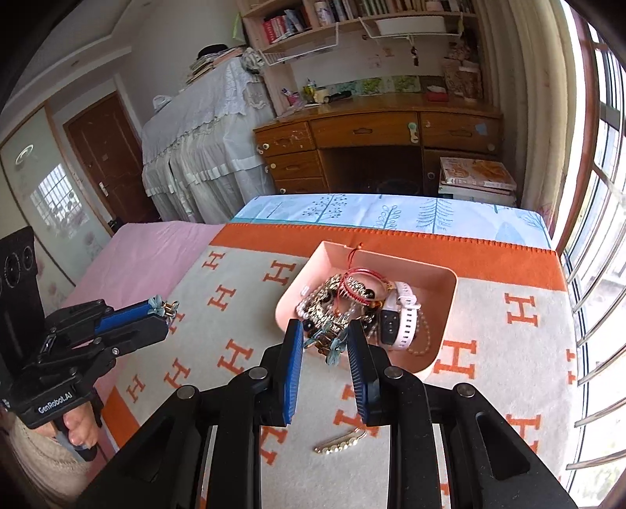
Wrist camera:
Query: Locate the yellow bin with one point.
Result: I don't see a yellow bin.
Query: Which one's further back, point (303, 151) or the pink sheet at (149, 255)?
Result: Of point (303, 151) and the pink sheet at (149, 255), the one sitting further away is point (303, 151).
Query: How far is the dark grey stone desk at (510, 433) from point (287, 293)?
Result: No dark grey stone desk in view, so I can't say.
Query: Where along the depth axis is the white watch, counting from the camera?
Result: The depth of the white watch is 22.6 cm.
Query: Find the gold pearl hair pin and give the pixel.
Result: (339, 441)
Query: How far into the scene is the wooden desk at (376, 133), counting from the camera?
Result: The photo places the wooden desk at (376, 133) at a depth of 97.5 cm.
